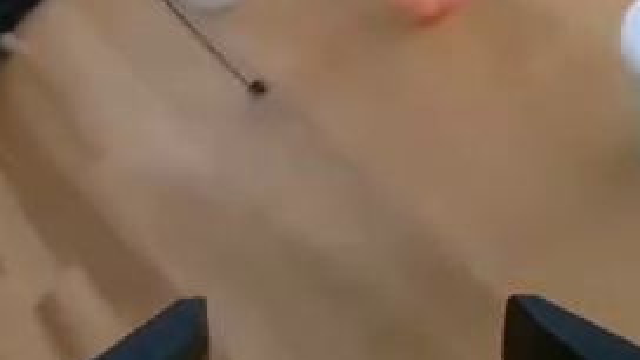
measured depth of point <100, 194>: 50.1 cm.
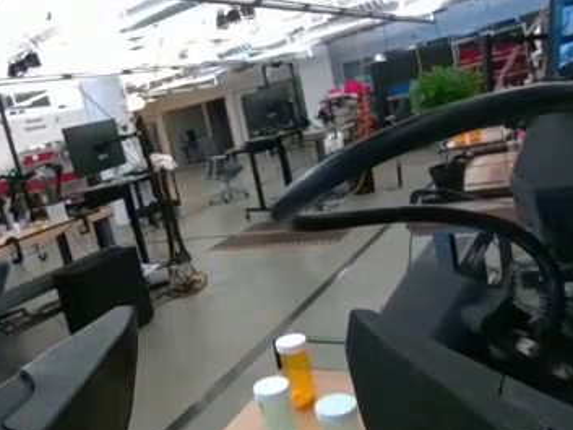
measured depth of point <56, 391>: 6.3 cm.
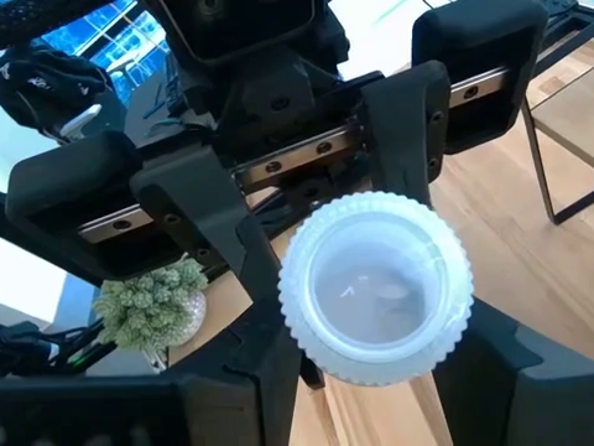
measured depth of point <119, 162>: 13.3 cm.
